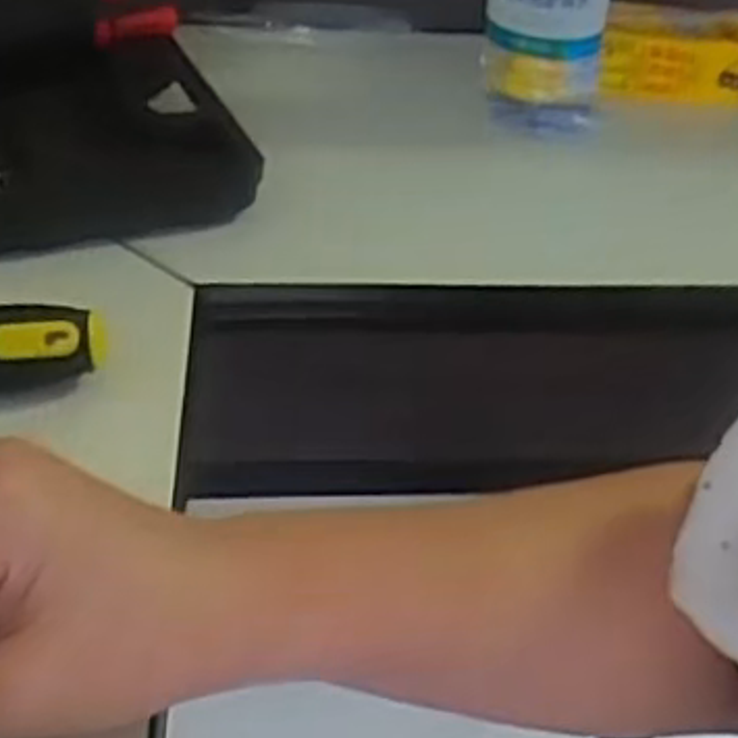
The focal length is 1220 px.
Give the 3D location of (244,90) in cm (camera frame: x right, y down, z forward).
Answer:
(-6.8, -15.2, 66.3)

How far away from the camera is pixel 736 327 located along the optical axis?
1.798 feet

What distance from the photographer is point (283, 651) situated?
0.327 m

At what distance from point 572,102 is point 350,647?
16.42 inches

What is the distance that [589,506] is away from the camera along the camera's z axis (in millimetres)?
400

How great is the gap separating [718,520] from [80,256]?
30.1 cm

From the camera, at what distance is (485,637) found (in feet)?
1.180

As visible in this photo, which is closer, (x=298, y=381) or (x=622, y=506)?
(x=622, y=506)

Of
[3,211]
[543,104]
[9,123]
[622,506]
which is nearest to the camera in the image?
[622,506]

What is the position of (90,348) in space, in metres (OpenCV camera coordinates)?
(-0.100, -0.008, 0.447)

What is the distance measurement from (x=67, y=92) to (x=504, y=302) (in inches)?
10.03

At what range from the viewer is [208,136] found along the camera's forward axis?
57.3 centimetres

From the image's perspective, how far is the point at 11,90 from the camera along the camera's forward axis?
0.613m

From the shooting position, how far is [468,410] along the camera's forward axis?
1.948ft

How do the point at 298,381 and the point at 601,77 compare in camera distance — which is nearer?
the point at 298,381

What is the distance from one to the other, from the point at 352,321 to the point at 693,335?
0.511 feet

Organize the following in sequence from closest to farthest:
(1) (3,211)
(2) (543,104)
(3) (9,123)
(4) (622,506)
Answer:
(4) (622,506)
(1) (3,211)
(3) (9,123)
(2) (543,104)

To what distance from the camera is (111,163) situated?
0.573 m

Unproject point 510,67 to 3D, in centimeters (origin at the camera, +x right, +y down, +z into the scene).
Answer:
(7.7, -16.3, 65.2)

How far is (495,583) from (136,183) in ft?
0.944

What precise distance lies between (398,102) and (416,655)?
0.406 metres

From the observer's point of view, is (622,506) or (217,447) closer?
(622,506)

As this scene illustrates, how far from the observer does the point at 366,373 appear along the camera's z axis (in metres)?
0.566
